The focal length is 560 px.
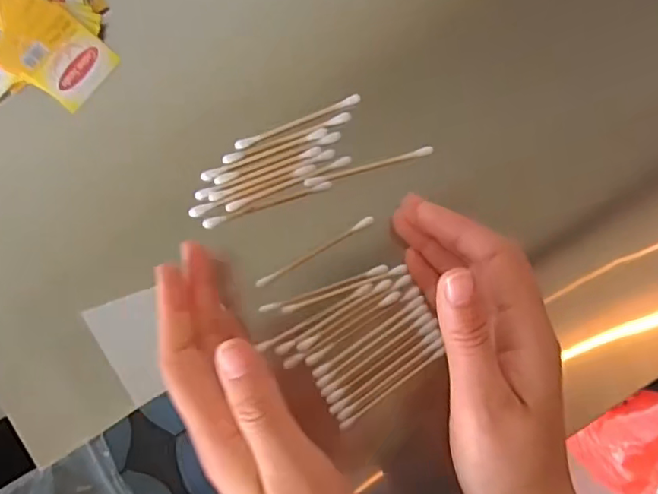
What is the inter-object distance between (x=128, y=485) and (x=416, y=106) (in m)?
0.49

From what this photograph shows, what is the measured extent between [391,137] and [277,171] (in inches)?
14.37

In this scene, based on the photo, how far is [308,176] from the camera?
0.30m

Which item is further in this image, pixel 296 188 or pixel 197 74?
pixel 197 74

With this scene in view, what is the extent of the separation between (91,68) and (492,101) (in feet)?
1.39

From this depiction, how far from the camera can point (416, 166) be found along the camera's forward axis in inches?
25.02

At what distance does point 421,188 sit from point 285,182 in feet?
1.19

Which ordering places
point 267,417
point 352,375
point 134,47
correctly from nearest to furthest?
point 267,417, point 352,375, point 134,47

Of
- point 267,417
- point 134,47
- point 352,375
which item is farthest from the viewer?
point 134,47

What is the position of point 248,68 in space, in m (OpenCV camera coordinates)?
(-0.092, -0.203, 0.637)

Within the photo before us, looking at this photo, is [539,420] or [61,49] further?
[61,49]

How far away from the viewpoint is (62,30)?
297 millimetres

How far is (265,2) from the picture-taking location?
62.3cm

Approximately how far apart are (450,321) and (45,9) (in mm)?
260

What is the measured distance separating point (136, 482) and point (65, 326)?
89mm

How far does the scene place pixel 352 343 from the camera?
11.65 inches

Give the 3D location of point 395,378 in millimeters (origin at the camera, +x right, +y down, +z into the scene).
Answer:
(35, 69, 295)

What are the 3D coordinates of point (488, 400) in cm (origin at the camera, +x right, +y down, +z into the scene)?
(6.1, 5.9, 21.5)

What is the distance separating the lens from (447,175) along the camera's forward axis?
62.9 cm

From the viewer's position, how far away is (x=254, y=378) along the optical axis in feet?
0.69

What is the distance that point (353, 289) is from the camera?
29.7cm

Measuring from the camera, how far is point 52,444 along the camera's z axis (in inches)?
11.36

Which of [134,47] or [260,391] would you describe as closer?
[260,391]
